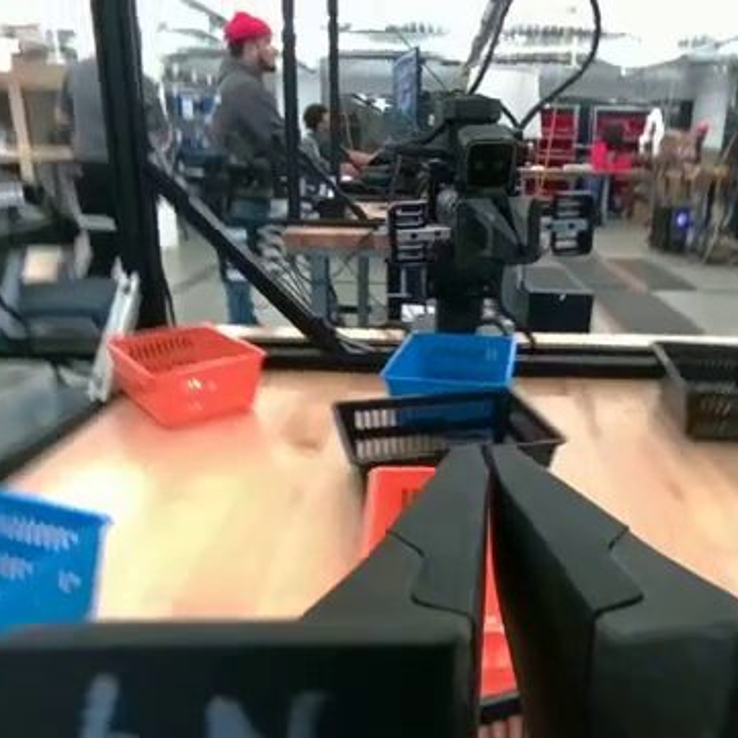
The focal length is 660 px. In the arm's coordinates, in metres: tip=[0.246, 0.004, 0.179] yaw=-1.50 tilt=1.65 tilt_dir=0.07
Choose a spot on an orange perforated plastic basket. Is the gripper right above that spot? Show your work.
Orange perforated plastic basket: at (396, 482)
Where the gripper would land: below the image
Gap right in the image ≈ -0.033 m
Gap up in the image ≈ 0.282 m
Image right, in the arm's axes = (cos(yaw), sin(yaw)) = (cos(-1.50), sin(-1.50)) = (0.071, -0.997)
Image up, in the arm's axes = (-sin(yaw), cos(yaw)) = (0.997, 0.071)
Move = gap right × image right + gap up × image up = -0.033 × (0.071, -0.997) + 0.282 × (0.997, 0.071) = (0.279, 0.053) m
Goal = tip + move = (0.246, 0.004) + (0.279, 0.053) = (0.525, 0.057) m
Distance to move = √(0.279² + 0.053²) = 0.284 m
Lined up (within 0.02 m)? 0.284 ≥ 0.02, so no
